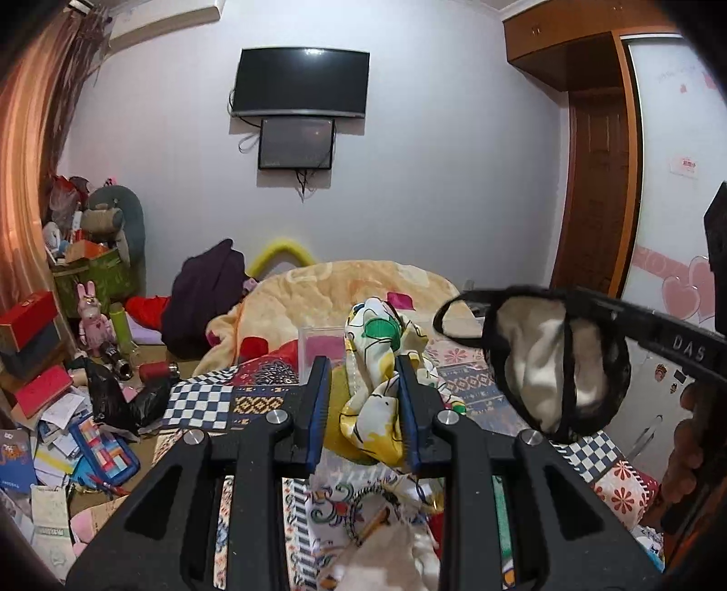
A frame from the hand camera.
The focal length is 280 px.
what depth is the patchwork-covered bed @ x=254, y=400 at
(in m) 0.30 meters
From this vantage point, how far off is point x=488, y=85 in m? 1.41 meters
Depth ordering question: point x=372, y=217 in front of the bunched floral satin cloth @ x=377, y=363 relative to the camera? (yes/no) no
